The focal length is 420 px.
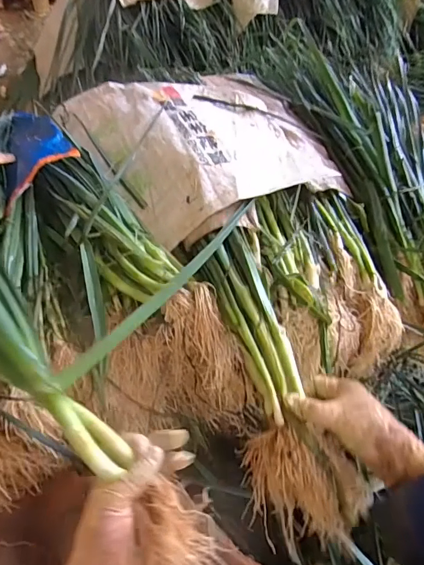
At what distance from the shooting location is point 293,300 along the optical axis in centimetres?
58.2

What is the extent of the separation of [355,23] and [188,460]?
1.509m

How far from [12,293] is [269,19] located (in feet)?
4.810

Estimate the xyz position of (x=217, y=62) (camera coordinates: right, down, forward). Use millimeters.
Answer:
(18, -744, 1411)

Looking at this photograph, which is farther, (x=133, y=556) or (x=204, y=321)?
(x=204, y=321)

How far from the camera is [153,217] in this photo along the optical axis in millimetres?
652

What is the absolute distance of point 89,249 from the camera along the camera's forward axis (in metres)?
0.590

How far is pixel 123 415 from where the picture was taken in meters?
0.551

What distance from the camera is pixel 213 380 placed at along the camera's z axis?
55.3 centimetres

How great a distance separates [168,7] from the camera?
1385mm

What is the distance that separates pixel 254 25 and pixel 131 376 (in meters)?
1.393

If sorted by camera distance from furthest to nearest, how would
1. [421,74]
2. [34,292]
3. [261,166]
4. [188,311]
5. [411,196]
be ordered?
[421,74] > [411,196] > [261,166] > [34,292] > [188,311]

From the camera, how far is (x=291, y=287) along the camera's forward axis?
589mm

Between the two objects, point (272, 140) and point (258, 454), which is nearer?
point (258, 454)

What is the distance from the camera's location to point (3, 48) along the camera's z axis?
2298 millimetres

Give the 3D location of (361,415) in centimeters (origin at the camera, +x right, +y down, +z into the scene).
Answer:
(14.6, 13.0, 40.7)

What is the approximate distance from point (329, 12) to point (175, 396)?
1.436 metres

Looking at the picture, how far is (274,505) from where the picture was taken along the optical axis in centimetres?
43.0

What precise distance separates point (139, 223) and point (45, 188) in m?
0.199

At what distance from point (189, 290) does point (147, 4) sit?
1.306 metres

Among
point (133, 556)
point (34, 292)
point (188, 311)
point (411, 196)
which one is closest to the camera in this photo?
point (133, 556)

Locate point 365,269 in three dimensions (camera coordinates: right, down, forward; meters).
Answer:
(0.250, -0.022, 0.678)

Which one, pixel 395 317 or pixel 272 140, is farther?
pixel 272 140
